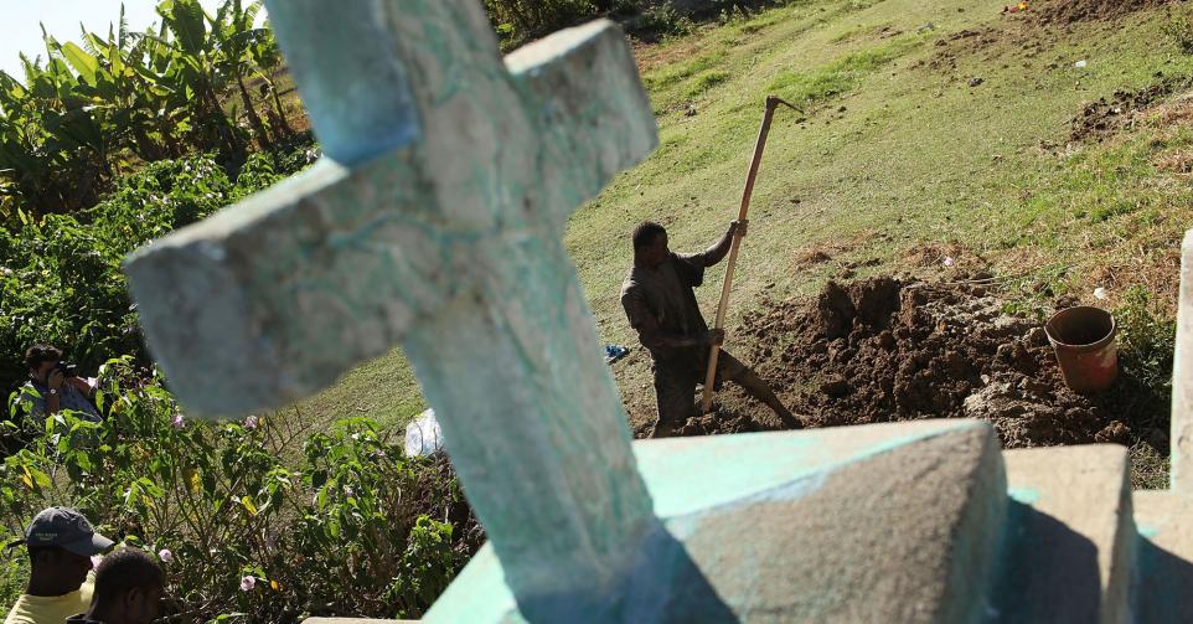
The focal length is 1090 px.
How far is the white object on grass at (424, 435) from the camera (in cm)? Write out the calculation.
Edge pixels: (426, 409), (425, 457)
True span ≈ 29.9 cm
Span in pixels = √((426 - 425)² + (457 - 409)²) = 48 px
Distance = focal length × true span / span in pixels = 1090 × 29.9 / 48 = 679.0 cm
